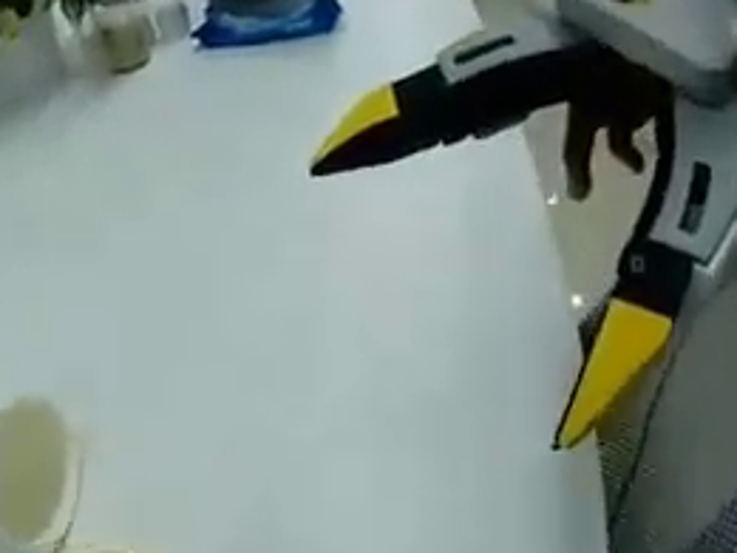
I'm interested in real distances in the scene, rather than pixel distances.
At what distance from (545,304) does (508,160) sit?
156 mm

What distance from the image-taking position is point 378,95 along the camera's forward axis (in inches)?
9.87

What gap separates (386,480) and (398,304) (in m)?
0.11

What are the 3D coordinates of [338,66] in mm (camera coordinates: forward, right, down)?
(612, -24, -222)

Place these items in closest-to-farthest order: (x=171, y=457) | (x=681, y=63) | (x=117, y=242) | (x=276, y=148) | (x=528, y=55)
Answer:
(x=681, y=63), (x=528, y=55), (x=171, y=457), (x=117, y=242), (x=276, y=148)

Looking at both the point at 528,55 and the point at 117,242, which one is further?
the point at 117,242

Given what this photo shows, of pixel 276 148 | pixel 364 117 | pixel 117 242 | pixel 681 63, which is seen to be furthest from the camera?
pixel 276 148

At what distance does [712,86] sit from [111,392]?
1.064 feet

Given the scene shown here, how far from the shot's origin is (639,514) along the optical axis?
264mm

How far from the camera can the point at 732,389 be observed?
243mm

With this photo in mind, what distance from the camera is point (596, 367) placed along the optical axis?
0.574 ft

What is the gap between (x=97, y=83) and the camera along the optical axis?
659 millimetres

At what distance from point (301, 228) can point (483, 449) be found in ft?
0.66

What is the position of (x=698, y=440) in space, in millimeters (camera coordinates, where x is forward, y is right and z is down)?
(252, 163, 71)

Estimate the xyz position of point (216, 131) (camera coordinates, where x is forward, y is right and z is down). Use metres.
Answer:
(0.525, -0.133, -0.134)

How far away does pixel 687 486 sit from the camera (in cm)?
24.7

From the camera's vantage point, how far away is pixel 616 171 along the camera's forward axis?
1925mm

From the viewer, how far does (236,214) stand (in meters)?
0.43

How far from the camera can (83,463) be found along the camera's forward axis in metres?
0.28

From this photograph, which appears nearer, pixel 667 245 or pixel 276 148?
pixel 667 245

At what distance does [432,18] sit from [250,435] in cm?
61.0

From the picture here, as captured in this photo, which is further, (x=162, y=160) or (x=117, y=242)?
(x=162, y=160)

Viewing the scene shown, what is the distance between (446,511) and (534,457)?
0.171 ft
